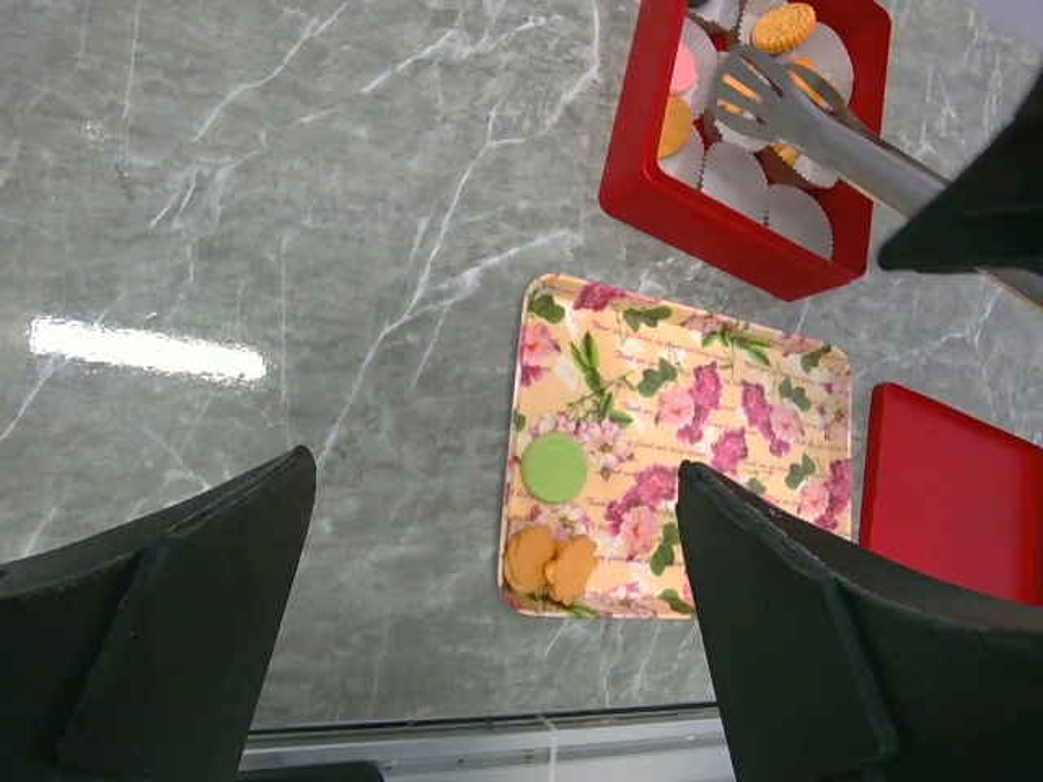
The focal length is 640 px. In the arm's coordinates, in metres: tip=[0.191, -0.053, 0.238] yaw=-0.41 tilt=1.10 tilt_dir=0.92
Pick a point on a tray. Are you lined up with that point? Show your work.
Tray: pixel (657, 383)
Going straight down, the gripper lands at: (331, 486)
Offset right in the image ≈ 0.218 m
Offset up in the image ≈ 0.076 m
Image right, in the arm's axes = (cos(yaw), sin(yaw)) = (cos(-0.41), sin(-0.41)) = (0.917, -0.399)
Image up, in the arm's axes = (-sin(yaw), cos(yaw)) = (0.399, 0.917)
Move = offset right * image right + offset up * image up = 0.218 * (0.917, -0.399) + 0.076 * (0.399, 0.917) = (0.230, -0.017) m
Goal = tip + move = (0.191, -0.053) + (0.230, -0.017) = (0.421, -0.070) m
Length of the move = sqrt(0.230^2 + (-0.017)^2) = 0.231 m
Lined up (within 0.02 m)? 0.231 >= 0.02, so no
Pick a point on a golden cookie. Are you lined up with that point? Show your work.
Golden cookie: pixel (678, 129)
Going straight down, the gripper lands at: (331, 486)
Offset right in the image ≈ 0.222 m
Offset up in the image ≈ 0.258 m
Image right, in the arm's axes = (cos(yaw), sin(yaw)) = (cos(-0.41), sin(-0.41)) = (0.917, -0.399)
Image up, in the arm's axes = (-sin(yaw), cos(yaw)) = (0.399, 0.917)
Move = offset right * image right + offset up * image up = 0.222 * (0.917, -0.399) + 0.258 * (0.399, 0.917) = (0.307, 0.148) m
Goal = tip + move = (0.191, -0.053) + (0.307, 0.148) = (0.498, 0.095) m
Length of the move = sqrt(0.307^2 + 0.148^2) = 0.341 m
Lined up (within 0.02 m)? 0.341 >= 0.02, so no
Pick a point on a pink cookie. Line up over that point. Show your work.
Pink cookie: pixel (686, 77)
Going straight down, the gripper lands at: (331, 486)
Offset right in the image ≈ 0.239 m
Offset up in the image ≈ 0.312 m
Image right, in the arm's axes = (cos(yaw), sin(yaw)) = (cos(-0.41), sin(-0.41)) = (0.917, -0.399)
Image up, in the arm's axes = (-sin(yaw), cos(yaw)) = (0.399, 0.917)
Move = offset right * image right + offset up * image up = 0.239 * (0.917, -0.399) + 0.312 * (0.399, 0.917) = (0.344, 0.191) m
Goal = tip + move = (0.191, -0.053) + (0.344, 0.191) = (0.535, 0.138) m
Length of the move = sqrt(0.344^2 + 0.191^2) = 0.393 m
Lined up to begin with (within 0.02 m)? 0.393 >= 0.02, so no
